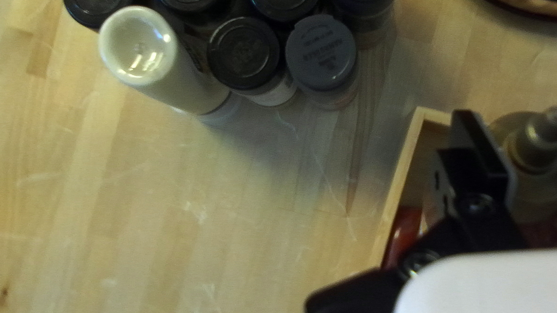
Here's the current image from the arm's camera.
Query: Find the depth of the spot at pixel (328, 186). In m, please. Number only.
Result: 0.382
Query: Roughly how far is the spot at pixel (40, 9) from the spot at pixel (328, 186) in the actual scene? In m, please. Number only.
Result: 0.276
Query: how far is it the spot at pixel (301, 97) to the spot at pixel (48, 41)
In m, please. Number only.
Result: 0.212
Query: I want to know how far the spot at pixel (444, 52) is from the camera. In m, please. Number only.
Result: 0.370
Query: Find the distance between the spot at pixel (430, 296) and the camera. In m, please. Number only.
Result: 0.084
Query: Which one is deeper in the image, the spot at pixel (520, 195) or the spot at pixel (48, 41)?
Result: spot at pixel (48, 41)
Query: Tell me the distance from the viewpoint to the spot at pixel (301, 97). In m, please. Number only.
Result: 0.387
